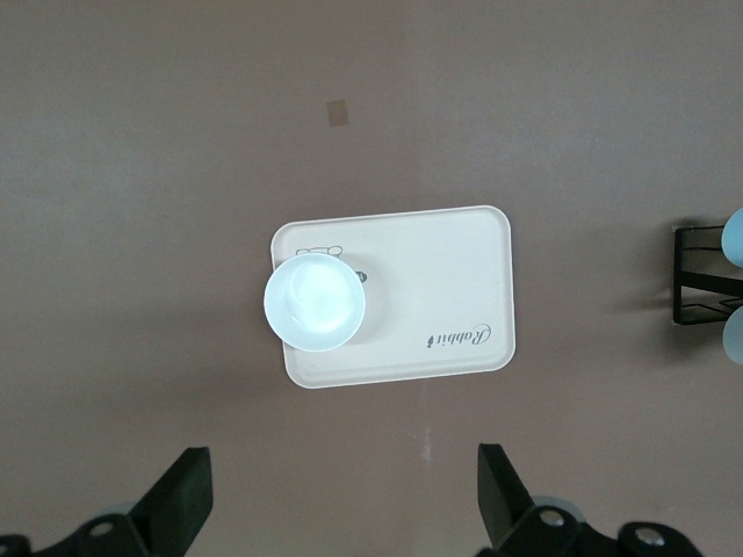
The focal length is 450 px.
Question: how far ahead of the gripper tips is the tray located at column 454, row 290 along its axis
I need it in centimeters. Leave out the unit.
Answer: 43.1

Question: The tray: left or right of the hand?
Answer: right

Question: Find the gripper-frame vertical offset from the pointing axis to the tray. I need it in centimeters. Leave out the unit. Positive means up.
Answer: 1.5

